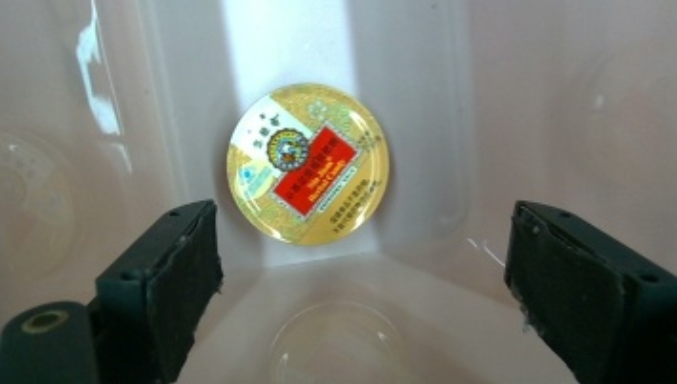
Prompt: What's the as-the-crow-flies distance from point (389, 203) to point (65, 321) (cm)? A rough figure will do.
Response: Around 16 centimetres.

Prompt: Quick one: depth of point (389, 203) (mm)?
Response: Around 210 millimetres.

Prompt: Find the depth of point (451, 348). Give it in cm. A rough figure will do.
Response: Around 23 centimetres.

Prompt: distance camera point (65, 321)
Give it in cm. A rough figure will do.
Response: Around 6 centimetres.

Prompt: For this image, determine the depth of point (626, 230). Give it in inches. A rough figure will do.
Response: Around 9 inches.

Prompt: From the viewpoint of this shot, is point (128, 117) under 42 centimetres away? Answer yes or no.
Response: Yes.

